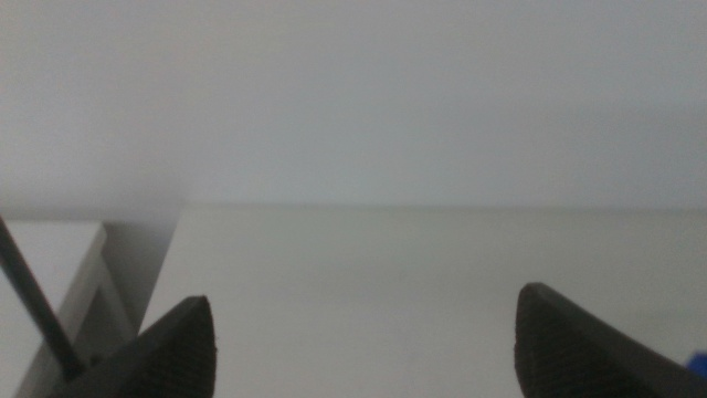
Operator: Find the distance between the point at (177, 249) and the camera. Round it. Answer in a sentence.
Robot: The point at (177, 249) sits 65 centimeters from the camera.
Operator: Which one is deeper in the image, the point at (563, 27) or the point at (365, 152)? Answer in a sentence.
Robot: Of the point at (365, 152) and the point at (563, 27), the more remote from the camera is the point at (365, 152).
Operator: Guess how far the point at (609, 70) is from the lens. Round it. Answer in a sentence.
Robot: The point at (609, 70) lies at roughly 58 centimeters from the camera.
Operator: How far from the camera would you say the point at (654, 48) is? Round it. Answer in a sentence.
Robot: The z-distance from the camera to the point at (654, 48) is 56 centimeters.
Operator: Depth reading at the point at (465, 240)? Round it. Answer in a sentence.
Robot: The point at (465, 240) sits 67 centimeters from the camera.
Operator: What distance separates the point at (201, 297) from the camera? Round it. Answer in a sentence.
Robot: The camera's distance to the point at (201, 297) comes out to 11 centimeters.
